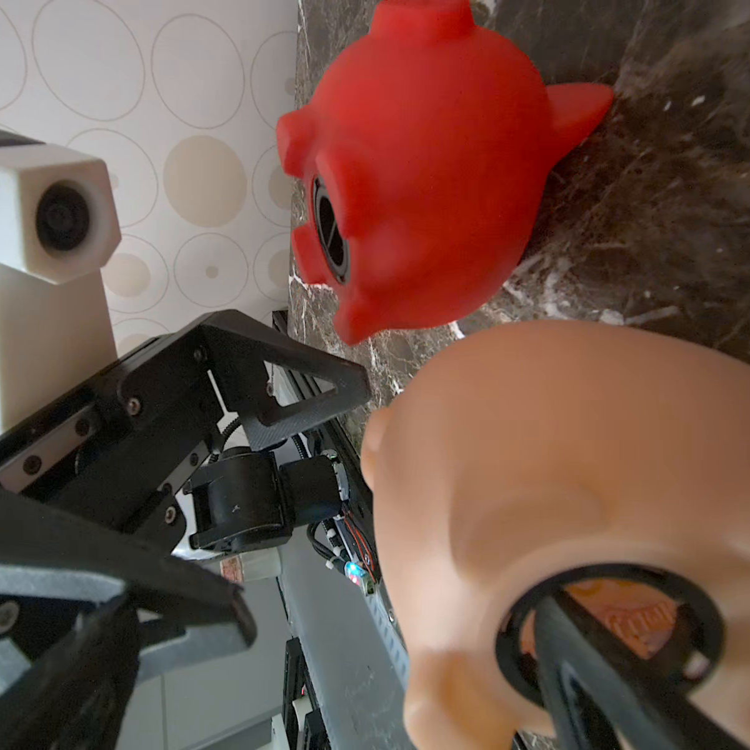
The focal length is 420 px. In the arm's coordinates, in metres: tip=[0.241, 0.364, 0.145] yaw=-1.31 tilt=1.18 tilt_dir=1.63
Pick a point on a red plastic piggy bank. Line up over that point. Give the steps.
Red plastic piggy bank: at (429, 136)
Spot straight below the gripper: (417, 586)
Gap right in the picture ~ -0.058 m (as if seen from straight overhead; perspective puts the point's pixel right of the landing spot)
Gap up in the picture ~ 0.106 m
Picture right, in the arm's axes = (cos(yaw), sin(yaw)) = (cos(-1.31), sin(-1.31)) = (0.258, -0.966)
Picture up, in the arm's axes = (-sin(yaw), cos(yaw)) = (0.966, 0.258)
Move = gap right * picture right + gap up * picture up = -0.058 * (0.258, -0.966) + 0.106 * (0.966, 0.258) = (0.087, 0.083) m
Target = tip + move = (0.241, 0.364) + (0.087, 0.083) = (0.328, 0.447) m
Distance to move = sqrt(0.087**2 + 0.083**2) = 0.120 m
Lined up to begin with (within 0.02 m)? 0.120 >= 0.02, so no
